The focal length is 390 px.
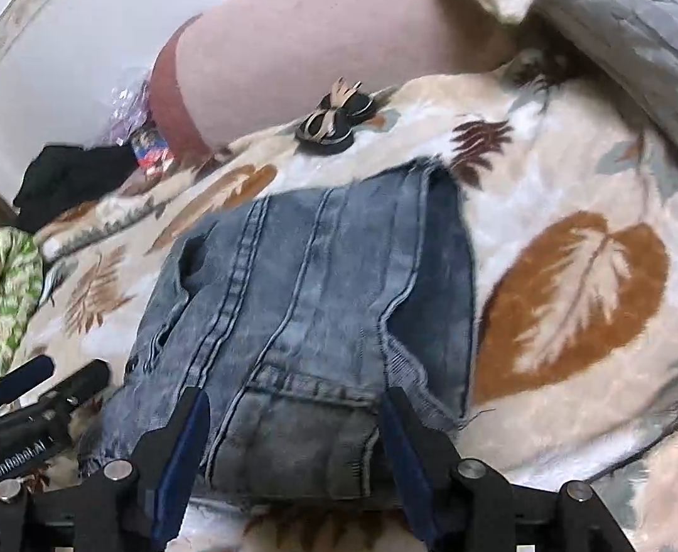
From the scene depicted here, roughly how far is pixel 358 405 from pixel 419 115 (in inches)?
13.15

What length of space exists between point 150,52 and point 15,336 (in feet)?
2.193

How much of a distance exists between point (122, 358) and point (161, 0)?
29.50 inches

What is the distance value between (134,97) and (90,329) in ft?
1.496

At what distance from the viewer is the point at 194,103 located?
50.9 centimetres

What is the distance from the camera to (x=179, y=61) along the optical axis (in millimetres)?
498

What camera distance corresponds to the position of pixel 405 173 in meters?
0.207

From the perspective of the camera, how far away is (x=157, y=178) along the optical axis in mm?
531

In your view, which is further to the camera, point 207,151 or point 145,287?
point 207,151

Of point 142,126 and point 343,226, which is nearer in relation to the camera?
point 343,226

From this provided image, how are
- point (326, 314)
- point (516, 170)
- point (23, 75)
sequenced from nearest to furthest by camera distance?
point (326, 314)
point (516, 170)
point (23, 75)

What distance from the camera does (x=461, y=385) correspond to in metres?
0.172

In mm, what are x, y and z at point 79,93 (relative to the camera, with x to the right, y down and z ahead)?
(-653, -493, 751)

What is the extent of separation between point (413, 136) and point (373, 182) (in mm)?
176

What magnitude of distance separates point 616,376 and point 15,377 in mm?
378

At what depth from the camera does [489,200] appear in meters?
0.273

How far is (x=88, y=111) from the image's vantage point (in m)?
0.794

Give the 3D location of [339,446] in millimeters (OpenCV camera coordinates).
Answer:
(2, 70, 148)

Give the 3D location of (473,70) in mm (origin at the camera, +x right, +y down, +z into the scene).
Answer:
(177, -259, 419)

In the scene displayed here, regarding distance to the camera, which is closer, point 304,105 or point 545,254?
point 545,254

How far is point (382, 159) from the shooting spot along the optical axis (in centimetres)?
35.6

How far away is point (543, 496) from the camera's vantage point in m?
0.069

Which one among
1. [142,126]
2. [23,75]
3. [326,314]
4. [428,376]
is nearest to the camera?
[428,376]
